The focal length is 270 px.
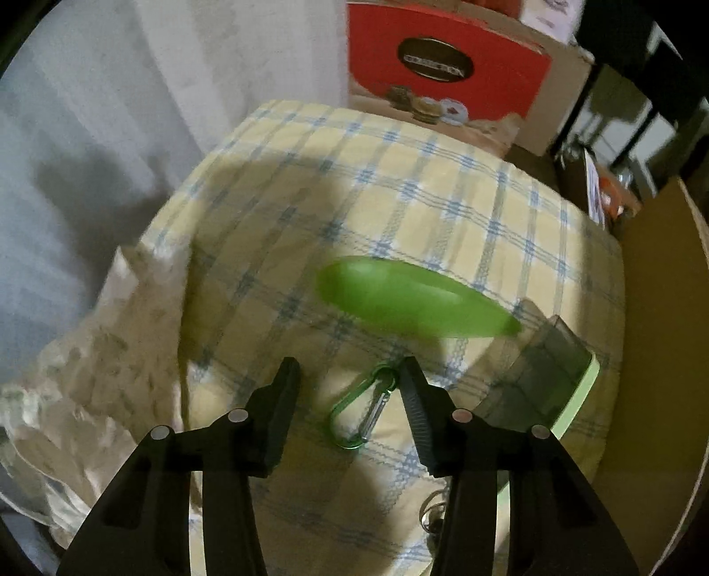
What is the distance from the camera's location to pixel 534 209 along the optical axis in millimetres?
154

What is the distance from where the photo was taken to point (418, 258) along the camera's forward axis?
0.142 meters

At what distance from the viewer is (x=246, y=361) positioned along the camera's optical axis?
4.95 inches

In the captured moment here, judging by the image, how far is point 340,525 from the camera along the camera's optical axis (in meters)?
0.096

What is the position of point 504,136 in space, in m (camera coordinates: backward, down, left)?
(-0.351, -0.268, -0.267)

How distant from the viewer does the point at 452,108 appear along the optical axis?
35.2cm

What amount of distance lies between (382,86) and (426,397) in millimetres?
481

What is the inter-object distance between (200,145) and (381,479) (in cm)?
28.1

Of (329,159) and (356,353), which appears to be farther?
(329,159)

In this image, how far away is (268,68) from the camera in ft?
0.687

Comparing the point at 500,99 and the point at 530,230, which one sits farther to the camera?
the point at 500,99

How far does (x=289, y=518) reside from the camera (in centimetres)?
9.7

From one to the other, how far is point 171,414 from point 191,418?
0.013 metres

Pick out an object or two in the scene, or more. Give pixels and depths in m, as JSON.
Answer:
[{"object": "green carabiner", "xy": [361, 410], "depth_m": 0.117}]

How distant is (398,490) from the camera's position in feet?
0.336

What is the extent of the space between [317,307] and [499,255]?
0.108m

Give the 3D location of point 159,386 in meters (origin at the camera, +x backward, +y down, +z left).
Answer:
(-0.118, 0.051, 0.104)
